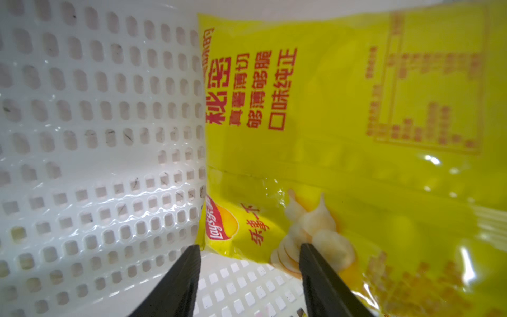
The bag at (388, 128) lies to the gripper's right.
The camera sees the bag at a depth of 0.067 m.
Pointing the TCP at the bag means moving it in the image up.
